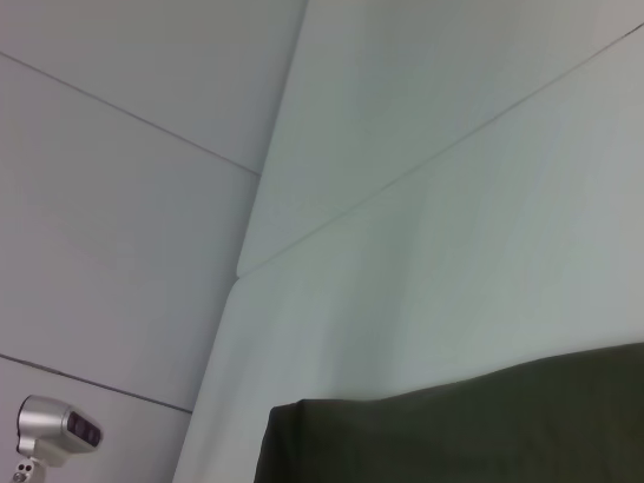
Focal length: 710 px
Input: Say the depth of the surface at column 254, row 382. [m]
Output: 0.869
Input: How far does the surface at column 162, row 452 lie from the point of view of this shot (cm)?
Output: 102.5
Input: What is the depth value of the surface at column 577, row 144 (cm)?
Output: 49.9
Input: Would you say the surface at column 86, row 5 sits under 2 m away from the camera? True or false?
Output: true
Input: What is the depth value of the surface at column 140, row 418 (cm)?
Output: 102.4
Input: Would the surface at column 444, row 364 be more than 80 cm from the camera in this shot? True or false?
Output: false
